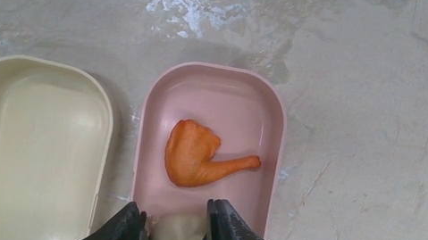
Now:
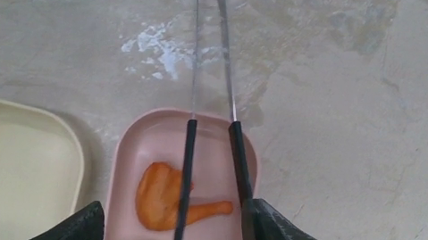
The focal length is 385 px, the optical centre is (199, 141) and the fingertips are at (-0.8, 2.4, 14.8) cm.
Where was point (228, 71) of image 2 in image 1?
[253, 28]
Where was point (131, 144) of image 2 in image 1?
[158, 101]
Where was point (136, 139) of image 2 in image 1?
[162, 97]
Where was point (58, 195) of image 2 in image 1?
[89, 153]
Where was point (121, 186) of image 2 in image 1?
[149, 144]
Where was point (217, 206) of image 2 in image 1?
[245, 161]
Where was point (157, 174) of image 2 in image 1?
[185, 131]
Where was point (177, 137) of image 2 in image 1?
[203, 95]
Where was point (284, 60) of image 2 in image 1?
[310, 15]
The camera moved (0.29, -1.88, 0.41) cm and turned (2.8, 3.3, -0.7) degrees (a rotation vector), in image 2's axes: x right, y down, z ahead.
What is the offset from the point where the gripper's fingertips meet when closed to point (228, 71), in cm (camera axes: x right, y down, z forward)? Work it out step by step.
In image 1: (253, 28)
Lens distortion: small
With the camera's turn undone = (253, 28) rotated by (-2.8, -3.3, 0.7) degrees = (231, 49)
Parallax in y = 49 - 71 = -22 px
Pixels from centre = 49 - 141 = -92 px
Depth = (focal length * move down - pixels from centre * move ahead) / parallax = (385 * (-1.88) - (-92) * 0.41) / (-22) = (-723.8 - (-37.72)) / (-22) = -686.08 / (-22) = 31.2 cm
Right of the camera = (x - centre x) * depth / focal length = (228 - 199) * 31.2 / 385 = 2.4 cm
Down from the camera = (y - centre y) * depth / focal length = (71 - 141) * 31.2 / 385 = -5.7 cm
From the fingertips = (right, down, depth) - fingertips = (2.4, -5.7, 31.2) - (-0.8, 2.4, 14.8) = (3.2, -8.1, 16.4) cm
If I closed now, would that point be between the fingertips? no
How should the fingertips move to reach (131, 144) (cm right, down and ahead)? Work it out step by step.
In image 1: (158, 101)
Lens distortion: small
With the camera's turn undone = (158, 101) rotated by (-2.8, -3.3, 0.7) degrees = (136, 119)
Parallax in y = 119 - 144 = -25 px
Pixels from centre = 119 - 141 = -22 px
Depth = (focal length * move down - pixels from centre * move ahead) / parallax = (385 * (-1.88) - (-22) * 0.41) / (-25) = (-723.8 - (-9.02)) / (-25) = -714.78 / (-25) = 28.6 cm
Right of the camera = (x - centre x) * depth / focal length = (131 - 199) * 28.6 / 385 = -5.1 cm
Down from the camera = (y - centre y) * depth / focal length = (144 - 141) * 28.6 / 385 = 0.2 cm
From the fingertips = (right, down, depth) - fingertips = (-5.1, 0.2, 28.6) - (-0.8, 2.4, 14.8) = (-4.3, -2.2, 13.8) cm
If I closed now, would that point be between the fingertips? no
